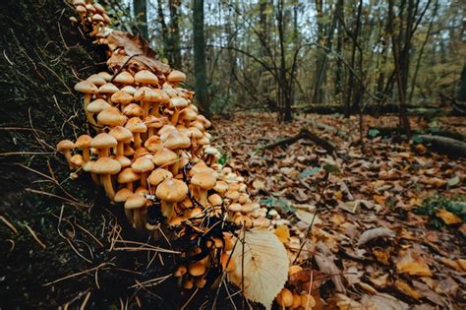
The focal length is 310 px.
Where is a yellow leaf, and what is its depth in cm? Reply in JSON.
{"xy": [413, 265], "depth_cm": 57.6}
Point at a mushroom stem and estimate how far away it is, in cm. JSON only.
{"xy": [86, 109], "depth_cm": 43.3}
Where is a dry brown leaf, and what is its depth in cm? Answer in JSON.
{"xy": [375, 234], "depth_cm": 65.7}
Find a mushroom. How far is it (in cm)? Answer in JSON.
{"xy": [87, 95], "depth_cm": 42.9}
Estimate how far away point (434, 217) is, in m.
0.753
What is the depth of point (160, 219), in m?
0.379
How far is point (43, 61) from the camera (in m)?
0.409
